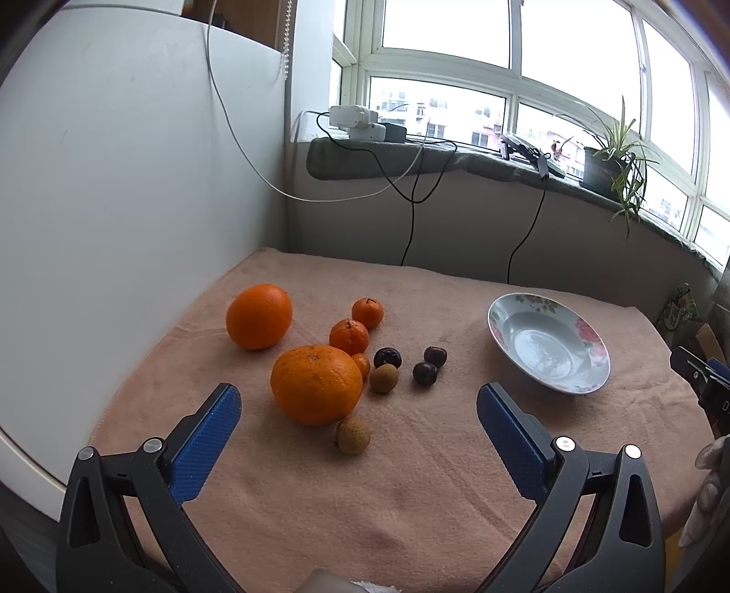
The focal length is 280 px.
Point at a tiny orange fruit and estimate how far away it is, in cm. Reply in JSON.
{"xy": [368, 311], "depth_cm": 31.7}
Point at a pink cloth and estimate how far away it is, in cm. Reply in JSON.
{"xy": [422, 513], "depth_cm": 15.4}
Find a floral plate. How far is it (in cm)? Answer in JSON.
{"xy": [548, 340], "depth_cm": 30.9}
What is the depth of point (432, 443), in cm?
20.4
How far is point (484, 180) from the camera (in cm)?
47.0
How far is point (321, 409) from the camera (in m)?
0.19
